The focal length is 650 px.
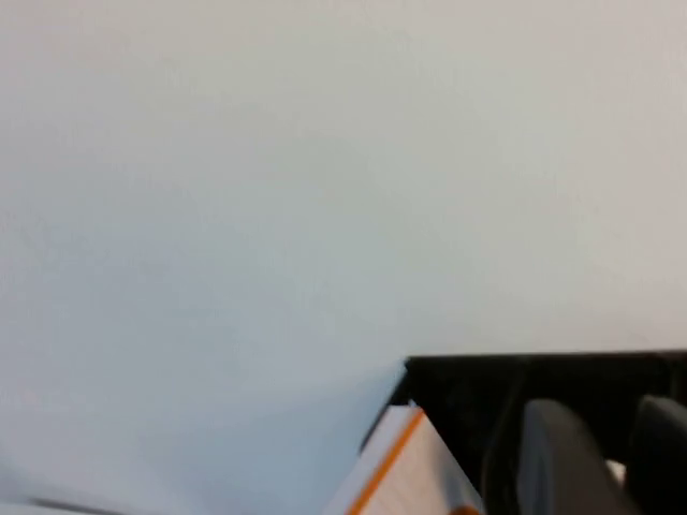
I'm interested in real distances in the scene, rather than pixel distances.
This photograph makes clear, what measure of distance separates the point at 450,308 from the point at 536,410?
25.5 cm

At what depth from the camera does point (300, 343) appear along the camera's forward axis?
0.436 meters

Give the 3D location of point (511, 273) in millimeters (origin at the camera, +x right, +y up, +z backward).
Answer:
(89, -1, -342)

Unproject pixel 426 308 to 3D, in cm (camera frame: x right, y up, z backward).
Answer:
(4.9, -2.1, -37.0)

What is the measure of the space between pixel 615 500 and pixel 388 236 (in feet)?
0.916

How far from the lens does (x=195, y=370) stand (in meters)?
0.523

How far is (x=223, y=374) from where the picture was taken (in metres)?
0.509

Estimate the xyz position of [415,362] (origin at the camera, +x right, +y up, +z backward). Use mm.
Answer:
(46, -56, -397)

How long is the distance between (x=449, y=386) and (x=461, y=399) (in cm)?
1.0

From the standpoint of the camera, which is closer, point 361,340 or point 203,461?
point 361,340

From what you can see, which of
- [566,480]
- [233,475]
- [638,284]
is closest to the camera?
[566,480]

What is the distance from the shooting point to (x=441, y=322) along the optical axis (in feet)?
1.219

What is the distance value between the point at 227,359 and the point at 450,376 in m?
0.183

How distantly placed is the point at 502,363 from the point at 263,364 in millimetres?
184

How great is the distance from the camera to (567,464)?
9.0 cm

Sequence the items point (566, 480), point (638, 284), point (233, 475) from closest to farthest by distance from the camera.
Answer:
point (566, 480) < point (638, 284) < point (233, 475)

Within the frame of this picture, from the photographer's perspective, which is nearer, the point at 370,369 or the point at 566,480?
the point at 566,480

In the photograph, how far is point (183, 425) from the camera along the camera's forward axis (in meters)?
0.590

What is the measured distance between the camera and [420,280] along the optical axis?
1.185ft

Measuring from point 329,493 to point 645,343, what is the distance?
315mm

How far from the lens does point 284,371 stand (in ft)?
1.530

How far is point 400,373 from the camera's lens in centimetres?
40.9
